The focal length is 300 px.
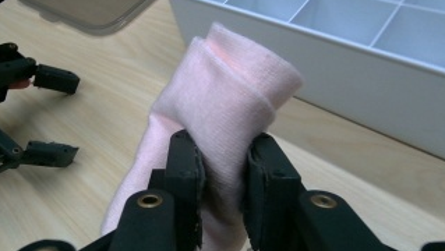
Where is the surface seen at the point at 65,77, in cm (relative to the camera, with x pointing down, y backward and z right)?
(-4.8, -28.8, -15.6)

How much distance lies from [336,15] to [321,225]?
0.831 ft

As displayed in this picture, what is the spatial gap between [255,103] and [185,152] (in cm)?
2.3

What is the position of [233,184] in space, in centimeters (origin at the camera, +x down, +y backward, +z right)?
(1.8, -9.1, 0.3)

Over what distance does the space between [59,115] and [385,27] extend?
0.960ft

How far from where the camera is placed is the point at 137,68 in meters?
0.316

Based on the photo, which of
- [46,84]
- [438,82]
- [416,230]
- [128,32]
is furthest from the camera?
[128,32]

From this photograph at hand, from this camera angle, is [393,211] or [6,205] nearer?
[393,211]

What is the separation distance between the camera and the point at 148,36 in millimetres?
344

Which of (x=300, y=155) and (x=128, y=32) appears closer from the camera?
(x=300, y=155)

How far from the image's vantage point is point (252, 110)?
0.085 meters

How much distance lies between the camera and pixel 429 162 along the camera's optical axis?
22.5 cm

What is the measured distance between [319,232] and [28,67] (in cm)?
30.0

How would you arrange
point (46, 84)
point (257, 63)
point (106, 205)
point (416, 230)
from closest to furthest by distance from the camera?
point (257, 63) → point (416, 230) → point (106, 205) → point (46, 84)

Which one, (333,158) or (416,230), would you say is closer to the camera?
(416,230)

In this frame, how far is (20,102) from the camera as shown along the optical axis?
0.309m

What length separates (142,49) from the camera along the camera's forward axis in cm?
33.2

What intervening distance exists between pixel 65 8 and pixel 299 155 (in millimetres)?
368

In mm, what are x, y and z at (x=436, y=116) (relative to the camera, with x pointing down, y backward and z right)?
(-5, -195, 128)

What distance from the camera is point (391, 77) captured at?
191 mm

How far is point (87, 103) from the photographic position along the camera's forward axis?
29.6 centimetres

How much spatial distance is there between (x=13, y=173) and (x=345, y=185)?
27.9 centimetres

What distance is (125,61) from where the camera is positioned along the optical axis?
0.324 meters
